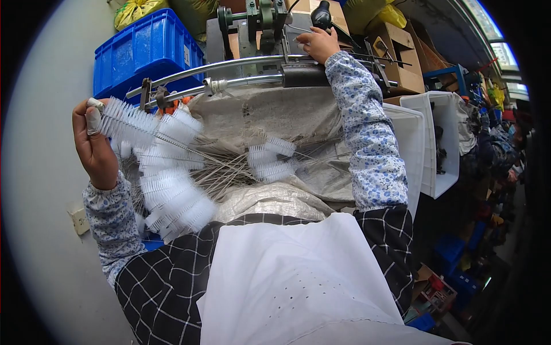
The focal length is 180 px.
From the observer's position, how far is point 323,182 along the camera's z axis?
46.0 centimetres

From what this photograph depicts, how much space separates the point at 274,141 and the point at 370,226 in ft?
0.941

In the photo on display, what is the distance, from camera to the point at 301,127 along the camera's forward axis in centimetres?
44.4

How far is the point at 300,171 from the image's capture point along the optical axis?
0.482 metres

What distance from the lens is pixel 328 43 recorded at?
25.8 centimetres

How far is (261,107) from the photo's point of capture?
415 mm

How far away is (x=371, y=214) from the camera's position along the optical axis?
0.689 ft

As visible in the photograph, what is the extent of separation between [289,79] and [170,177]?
12.25 inches

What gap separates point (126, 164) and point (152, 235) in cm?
35.1

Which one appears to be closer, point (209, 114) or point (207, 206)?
point (207, 206)

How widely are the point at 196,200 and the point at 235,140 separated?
0.184 m

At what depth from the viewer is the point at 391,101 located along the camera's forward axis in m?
0.776

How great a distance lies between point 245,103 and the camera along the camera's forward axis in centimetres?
39.5

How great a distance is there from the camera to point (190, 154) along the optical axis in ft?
1.234

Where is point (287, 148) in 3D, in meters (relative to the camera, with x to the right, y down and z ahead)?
(0.040, -0.064, 0.420)

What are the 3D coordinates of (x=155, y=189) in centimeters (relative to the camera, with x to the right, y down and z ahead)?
(-24.5, 3.0, 31.8)

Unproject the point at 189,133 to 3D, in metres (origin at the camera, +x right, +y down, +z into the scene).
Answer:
(-0.160, -0.084, 0.317)

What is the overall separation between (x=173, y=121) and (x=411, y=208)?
41.64 inches

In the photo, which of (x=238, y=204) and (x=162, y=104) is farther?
(x=238, y=204)

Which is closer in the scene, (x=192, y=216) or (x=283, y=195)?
(x=192, y=216)

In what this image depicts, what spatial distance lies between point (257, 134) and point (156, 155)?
0.245 metres
